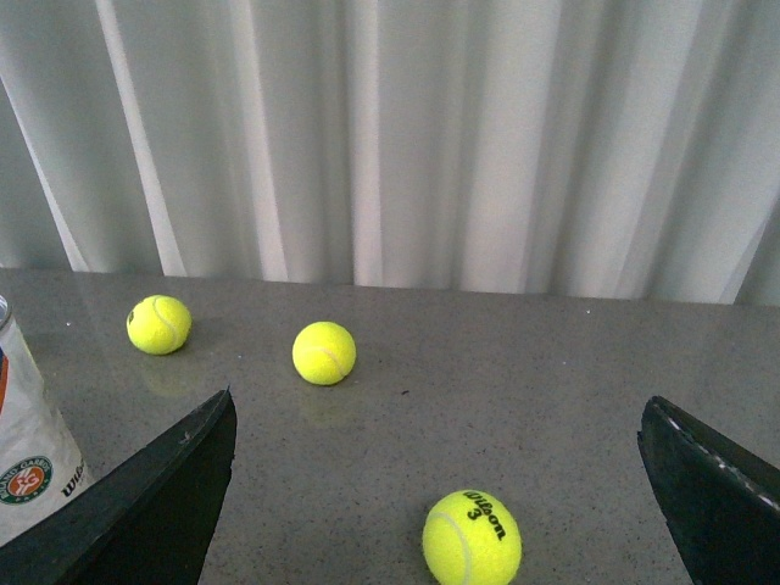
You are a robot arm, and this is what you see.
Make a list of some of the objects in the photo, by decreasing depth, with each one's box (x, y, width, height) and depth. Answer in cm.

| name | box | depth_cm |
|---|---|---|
| white curtain | [0, 0, 780, 305] | 61.8 |
| yellow tennis ball | [127, 295, 64, 60] | 54.4 |
| yellow tennis ball | [292, 322, 64, 63] | 50.4 |
| yellow tennis ball | [423, 490, 99, 95] | 31.8 |
| white tennis ball can | [0, 296, 93, 250] | 29.8 |

